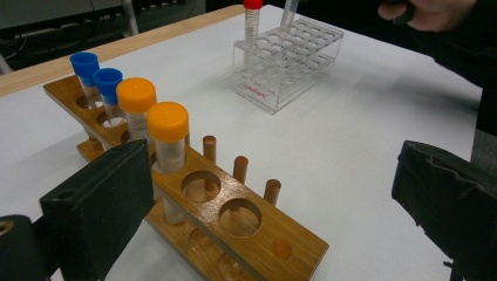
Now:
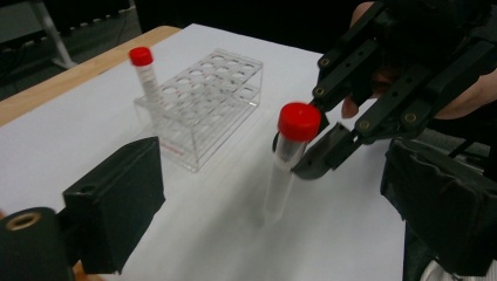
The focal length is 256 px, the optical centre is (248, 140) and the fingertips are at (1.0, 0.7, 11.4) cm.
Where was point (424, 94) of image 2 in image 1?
out of view
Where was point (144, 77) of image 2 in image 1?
[248, 23]
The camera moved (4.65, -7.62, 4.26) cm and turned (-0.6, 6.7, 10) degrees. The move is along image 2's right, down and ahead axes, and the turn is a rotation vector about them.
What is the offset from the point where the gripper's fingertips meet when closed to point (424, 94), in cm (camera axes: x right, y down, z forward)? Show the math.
In image 1: out of view, so can't triangulate
Depth by eye ≈ 13.2 cm
Right of the camera = (x - centre x) × depth / focal length = (424 - 248) × 13.2 / 256 = 9.1 cm
Down from the camera = (y - centre y) × depth / focal length = (94 - 140) × 13.2 / 256 = -2.4 cm
Offset = (right, down, depth) - fingertips = (9.1, -2.4, 13.2) - (1.0, 0.7, 11.4) = (8.1, -3.1, 1.8) cm
If I closed now, would that point be between the fingertips? no
